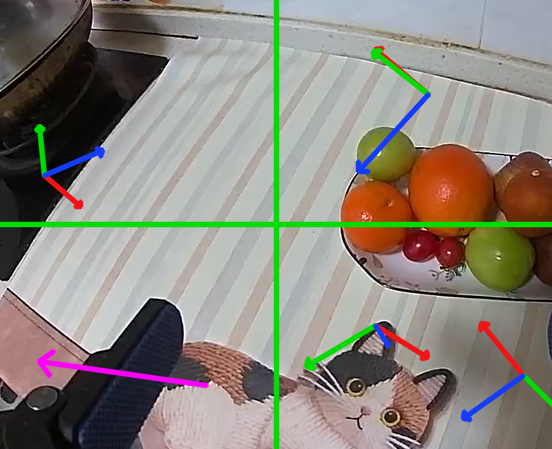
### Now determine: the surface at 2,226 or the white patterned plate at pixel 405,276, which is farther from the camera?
The surface at 2,226

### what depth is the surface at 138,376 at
93mm

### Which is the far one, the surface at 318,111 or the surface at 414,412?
The surface at 318,111

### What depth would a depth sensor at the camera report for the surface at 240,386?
379mm

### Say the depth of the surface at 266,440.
349mm

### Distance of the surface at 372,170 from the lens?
389mm

